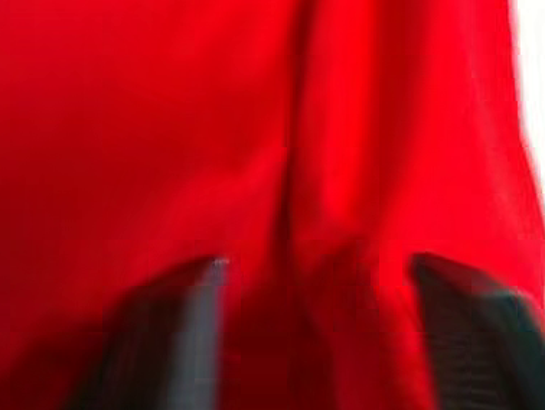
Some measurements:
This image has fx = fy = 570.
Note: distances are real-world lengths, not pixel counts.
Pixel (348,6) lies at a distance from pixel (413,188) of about 4.5 cm.
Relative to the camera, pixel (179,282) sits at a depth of 8.0 cm.
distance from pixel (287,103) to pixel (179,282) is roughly 5.4 cm
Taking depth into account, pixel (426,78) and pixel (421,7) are 1.9 cm apart.
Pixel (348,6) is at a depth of 13.0 cm.
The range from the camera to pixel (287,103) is 12.0 cm.
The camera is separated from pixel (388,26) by 13.2 cm.
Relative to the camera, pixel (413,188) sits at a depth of 11.9 cm.
